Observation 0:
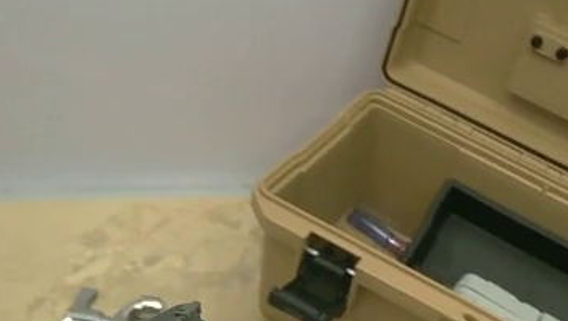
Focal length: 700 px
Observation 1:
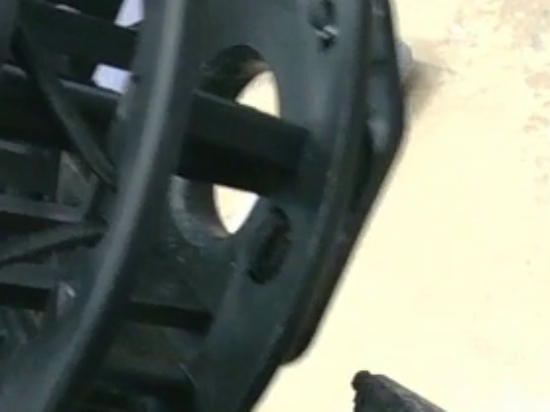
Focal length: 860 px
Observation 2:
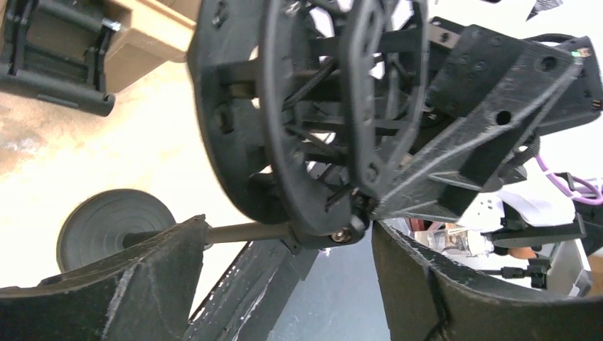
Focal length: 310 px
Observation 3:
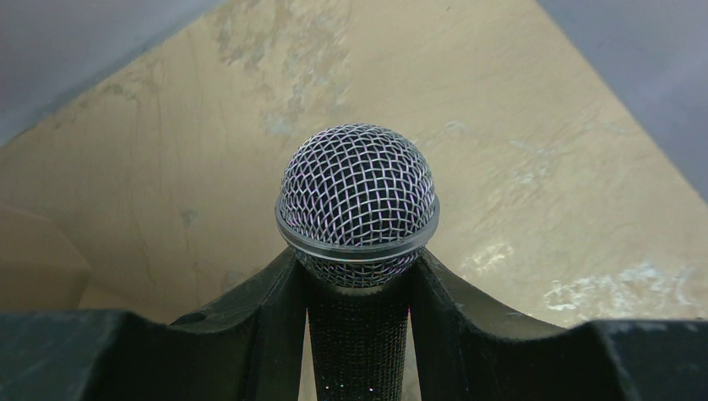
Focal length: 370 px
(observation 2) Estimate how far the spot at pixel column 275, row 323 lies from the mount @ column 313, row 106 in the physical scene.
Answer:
approx. 43.1cm
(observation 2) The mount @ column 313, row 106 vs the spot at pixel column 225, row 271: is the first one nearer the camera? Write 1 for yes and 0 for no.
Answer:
1
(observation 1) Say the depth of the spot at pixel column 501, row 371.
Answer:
approx. 40.1cm
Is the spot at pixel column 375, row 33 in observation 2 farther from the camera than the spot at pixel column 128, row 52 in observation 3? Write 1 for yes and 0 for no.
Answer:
0
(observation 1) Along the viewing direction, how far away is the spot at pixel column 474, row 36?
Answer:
approx. 52.0cm
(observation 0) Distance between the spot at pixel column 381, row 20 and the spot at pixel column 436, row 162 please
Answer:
approx. 16.7cm
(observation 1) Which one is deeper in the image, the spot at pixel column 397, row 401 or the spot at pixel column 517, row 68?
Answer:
the spot at pixel column 517, row 68
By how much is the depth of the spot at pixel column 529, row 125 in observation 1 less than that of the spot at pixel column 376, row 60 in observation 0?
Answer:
34.1cm
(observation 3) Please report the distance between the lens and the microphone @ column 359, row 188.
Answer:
approx. 9.9cm
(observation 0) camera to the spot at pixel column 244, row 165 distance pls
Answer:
approx. 87.9cm
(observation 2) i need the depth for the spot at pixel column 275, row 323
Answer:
approx. 44.2cm
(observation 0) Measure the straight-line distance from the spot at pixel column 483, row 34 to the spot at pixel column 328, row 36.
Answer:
approx. 16.9cm
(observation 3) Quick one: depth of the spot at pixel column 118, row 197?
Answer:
approx. 33.8cm
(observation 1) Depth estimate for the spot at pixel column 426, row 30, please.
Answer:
approx. 55.1cm
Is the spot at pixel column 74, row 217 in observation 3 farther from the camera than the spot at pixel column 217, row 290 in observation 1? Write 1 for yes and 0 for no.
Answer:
1
